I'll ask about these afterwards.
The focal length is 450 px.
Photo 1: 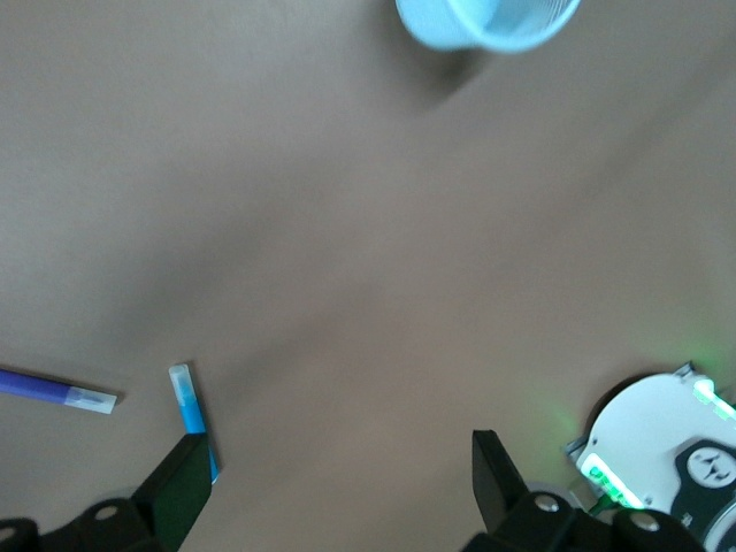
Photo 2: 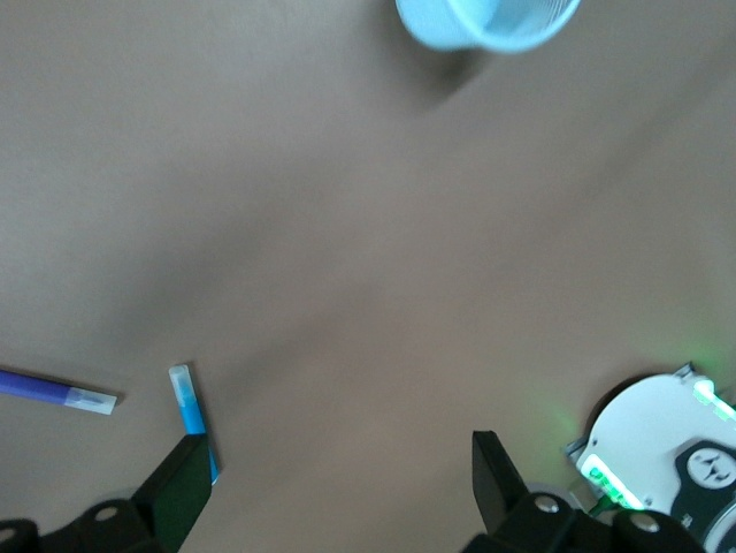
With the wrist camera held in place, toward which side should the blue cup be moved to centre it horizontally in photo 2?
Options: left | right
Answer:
left
